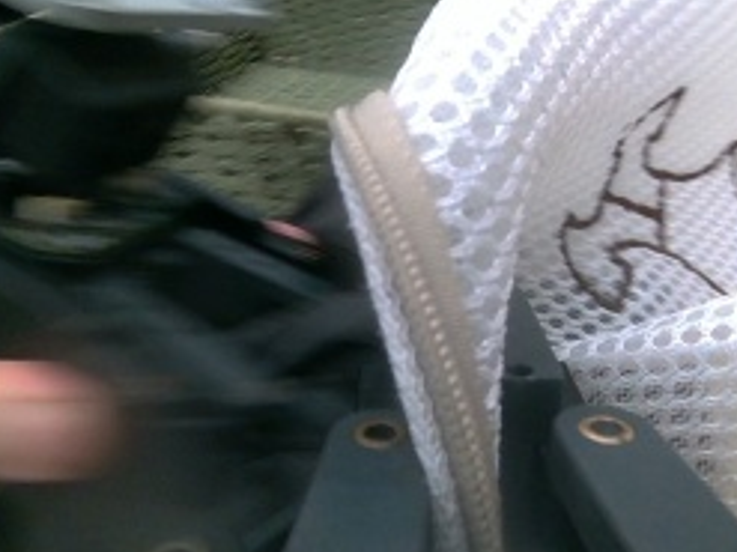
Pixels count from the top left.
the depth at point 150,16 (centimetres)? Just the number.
12.7
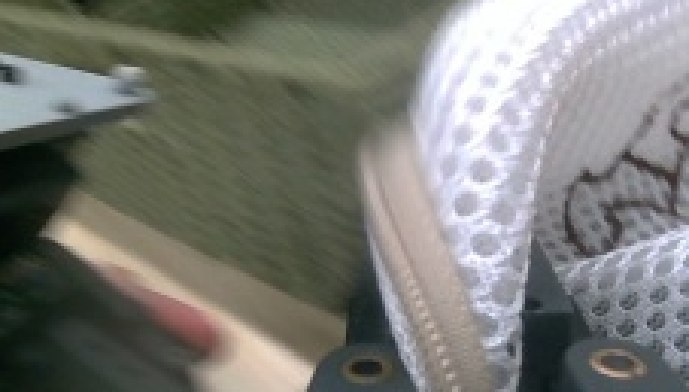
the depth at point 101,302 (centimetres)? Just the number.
16.9
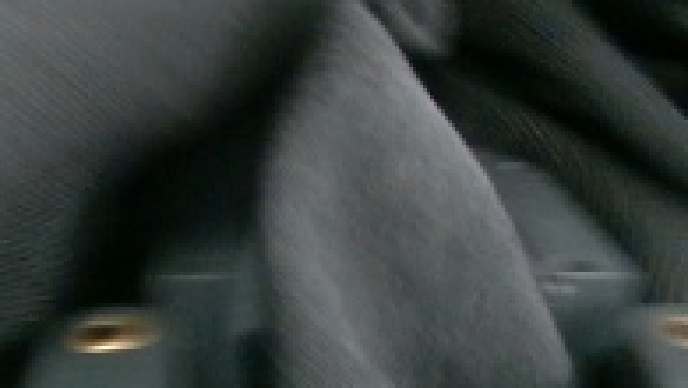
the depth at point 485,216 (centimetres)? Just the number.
8.4
